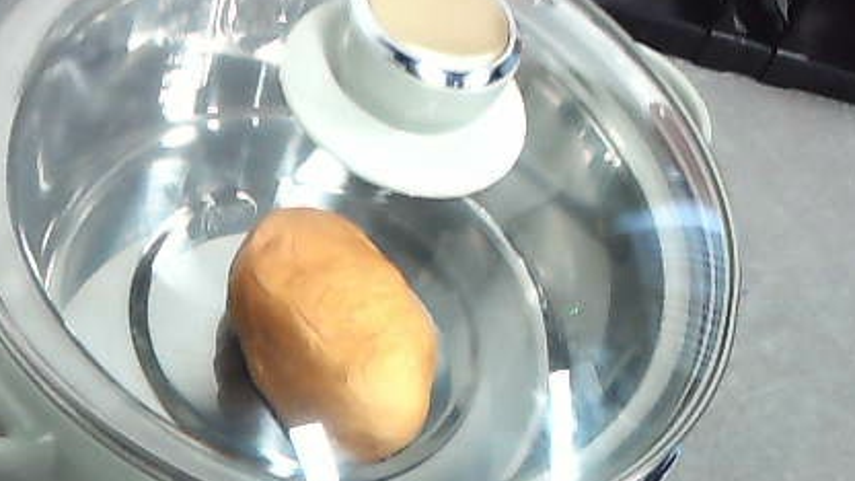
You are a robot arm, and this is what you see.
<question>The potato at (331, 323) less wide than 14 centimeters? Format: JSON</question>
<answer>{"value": true}</answer>
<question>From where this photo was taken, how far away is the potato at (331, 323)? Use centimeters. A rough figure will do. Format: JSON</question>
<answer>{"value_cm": 29}</answer>
